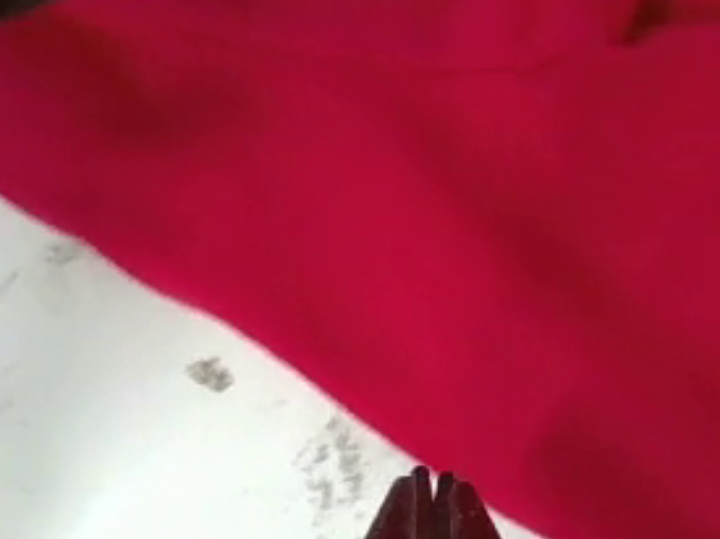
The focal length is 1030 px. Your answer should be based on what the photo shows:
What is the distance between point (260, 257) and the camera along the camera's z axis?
0.20m

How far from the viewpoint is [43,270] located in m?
0.24

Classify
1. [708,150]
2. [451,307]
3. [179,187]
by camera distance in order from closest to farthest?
[708,150], [451,307], [179,187]

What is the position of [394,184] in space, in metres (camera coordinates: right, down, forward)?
(0.006, -0.015, 0.182)

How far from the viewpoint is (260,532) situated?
0.22 meters

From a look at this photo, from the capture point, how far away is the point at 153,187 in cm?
20.6

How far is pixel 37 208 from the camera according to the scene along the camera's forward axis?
22.2 cm

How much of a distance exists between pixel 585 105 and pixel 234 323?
0.08m

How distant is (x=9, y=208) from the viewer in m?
0.24

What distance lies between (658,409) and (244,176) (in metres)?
0.09

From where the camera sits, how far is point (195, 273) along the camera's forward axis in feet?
0.68

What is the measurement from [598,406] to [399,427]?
4.0 cm

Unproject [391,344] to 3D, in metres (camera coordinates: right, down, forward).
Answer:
(0.006, 0.014, 0.185)

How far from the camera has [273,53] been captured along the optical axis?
193 millimetres

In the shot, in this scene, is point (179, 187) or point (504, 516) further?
point (179, 187)

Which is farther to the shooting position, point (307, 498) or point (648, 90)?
point (307, 498)

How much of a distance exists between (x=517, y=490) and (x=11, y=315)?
133 mm

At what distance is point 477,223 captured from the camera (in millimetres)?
175

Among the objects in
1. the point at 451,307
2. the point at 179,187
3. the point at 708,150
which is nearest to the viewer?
the point at 708,150

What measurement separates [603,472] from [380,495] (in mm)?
50

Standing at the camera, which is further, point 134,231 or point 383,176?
point 134,231

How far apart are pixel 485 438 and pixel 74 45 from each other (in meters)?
0.11

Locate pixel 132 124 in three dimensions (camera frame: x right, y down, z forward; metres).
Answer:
(-0.044, -0.028, 0.208)
